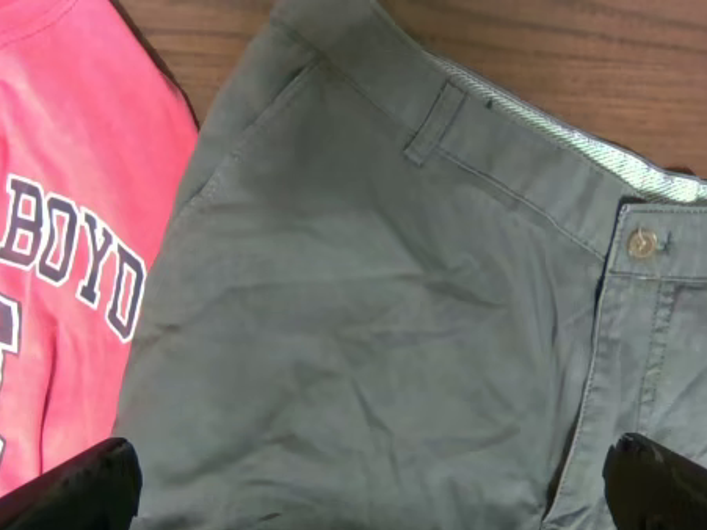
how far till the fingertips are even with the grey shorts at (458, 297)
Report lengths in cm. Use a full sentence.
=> Ignoring sideways offset, the grey shorts at (458, 297) is ahead of the fingertips along the gripper's axis by 17.1 centimeters.
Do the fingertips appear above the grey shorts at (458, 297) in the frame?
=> No.
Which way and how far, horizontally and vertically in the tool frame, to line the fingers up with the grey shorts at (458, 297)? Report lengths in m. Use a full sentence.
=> To line the gripper up with the grey shorts at (458, 297) in its own frame, it should move 0.045 meters to the right and 0.054 meters down.
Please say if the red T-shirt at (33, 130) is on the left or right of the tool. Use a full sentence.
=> To bring the tool in line with the red T-shirt at (33, 130), nudge it left.
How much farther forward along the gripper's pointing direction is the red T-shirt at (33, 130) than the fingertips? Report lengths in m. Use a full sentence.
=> Along where the gripper points, the separation between its tips and the red T-shirt at (33, 130) is 0.189 meters.
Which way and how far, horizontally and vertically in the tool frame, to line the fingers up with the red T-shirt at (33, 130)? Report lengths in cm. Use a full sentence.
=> To line the gripper up with the red T-shirt at (33, 130) in its own frame, it should move 17.0 centimeters to the left and 3.0 centimeters up.
